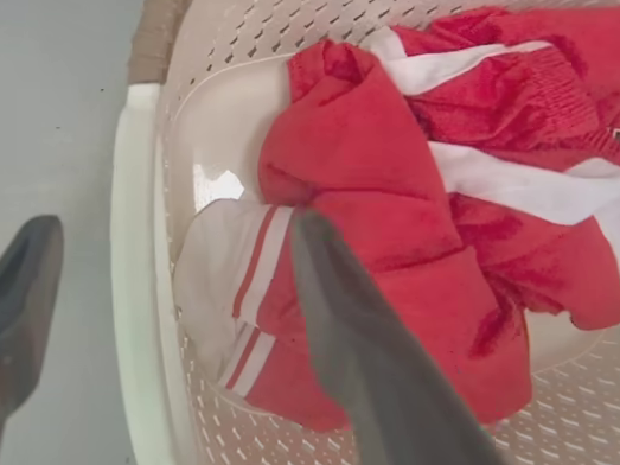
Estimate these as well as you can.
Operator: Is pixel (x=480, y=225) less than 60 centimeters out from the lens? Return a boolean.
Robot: True
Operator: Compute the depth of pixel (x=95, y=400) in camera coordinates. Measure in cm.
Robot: Approximately 31.3 centimeters
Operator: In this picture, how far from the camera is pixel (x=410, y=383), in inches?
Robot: Approximately 2.9 inches
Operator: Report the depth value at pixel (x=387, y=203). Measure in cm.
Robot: Approximately 25.5 centimeters
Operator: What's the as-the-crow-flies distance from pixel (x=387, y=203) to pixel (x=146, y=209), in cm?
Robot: Approximately 12.5 centimeters
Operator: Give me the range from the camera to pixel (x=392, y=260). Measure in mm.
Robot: Approximately 250 millimeters
